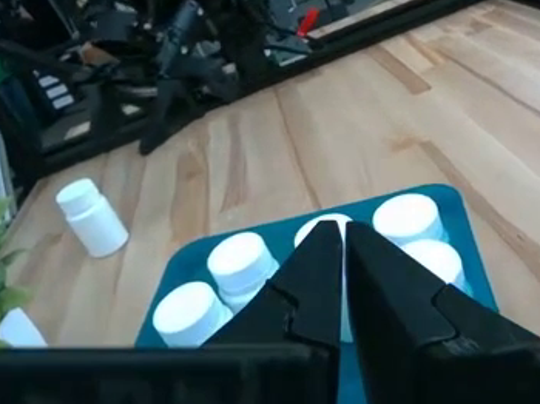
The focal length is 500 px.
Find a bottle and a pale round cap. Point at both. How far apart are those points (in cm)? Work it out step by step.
Bottle: at (88, 213), depth ≈ 46.5 cm
Pale round cap: at (239, 259), depth ≈ 28.8 cm
Gap in the image plane ≈ 16.4 cm
Depth gap = 46.5 - 28.8 = 17.7 cm
Total distance = √(gap in the image plane² + depth gap²) = √(16.4² + 17.7²) = 24.1 cm
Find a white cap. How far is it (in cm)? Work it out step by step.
Location: (192, 313)
Edge pixels: (162, 336), (214, 295)
Size in pixels = √((214 - 162)² + (336 - 295)²) = 66 px
Real size ≈ 3.3 cm
Depth = focal length × real size / size in pixels = 500 × 3.3 / 66 = 25.0 cm
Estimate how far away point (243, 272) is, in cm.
28.2
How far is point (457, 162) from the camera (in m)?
0.42
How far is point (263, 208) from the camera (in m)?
0.46
